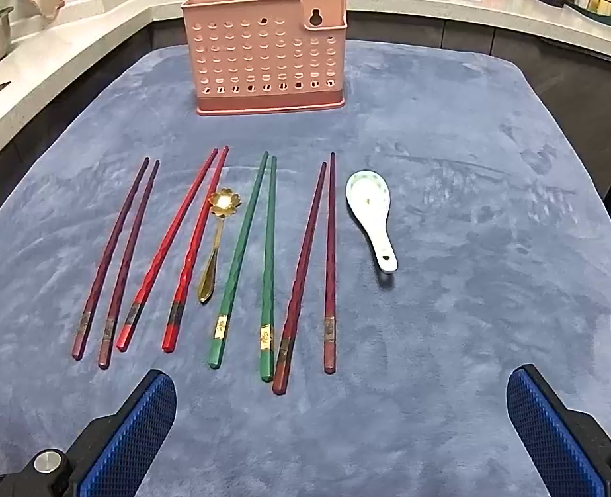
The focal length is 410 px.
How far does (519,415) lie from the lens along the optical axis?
0.315ft

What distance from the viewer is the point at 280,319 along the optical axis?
0.938 feet

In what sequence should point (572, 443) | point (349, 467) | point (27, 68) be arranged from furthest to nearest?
point (27, 68) → point (349, 467) → point (572, 443)

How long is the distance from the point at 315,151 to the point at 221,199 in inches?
4.68

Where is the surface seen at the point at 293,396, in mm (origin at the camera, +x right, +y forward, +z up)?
(-9, 246, -92)

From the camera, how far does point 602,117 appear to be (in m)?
0.85

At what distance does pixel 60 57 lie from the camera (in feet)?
1.91

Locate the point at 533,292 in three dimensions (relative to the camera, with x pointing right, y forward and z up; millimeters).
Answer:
(180, 287, -34)

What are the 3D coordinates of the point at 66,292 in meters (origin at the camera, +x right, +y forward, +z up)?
(-0.208, 0.310, -0.036)

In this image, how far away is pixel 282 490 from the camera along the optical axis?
204mm

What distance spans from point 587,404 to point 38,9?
1.29 meters

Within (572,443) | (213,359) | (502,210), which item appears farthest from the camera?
(502,210)

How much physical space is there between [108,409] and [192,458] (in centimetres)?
7.3

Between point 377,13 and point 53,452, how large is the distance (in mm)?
922

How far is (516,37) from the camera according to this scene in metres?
0.76

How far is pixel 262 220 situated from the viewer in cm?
35.5

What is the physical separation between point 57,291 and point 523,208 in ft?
1.43

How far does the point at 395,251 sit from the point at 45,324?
29.8 cm

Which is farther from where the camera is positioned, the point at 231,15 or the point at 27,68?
the point at 27,68

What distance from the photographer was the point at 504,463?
0.20 m

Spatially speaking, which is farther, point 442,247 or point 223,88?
point 223,88

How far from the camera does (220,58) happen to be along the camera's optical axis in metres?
0.43

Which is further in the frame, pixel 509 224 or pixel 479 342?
pixel 509 224
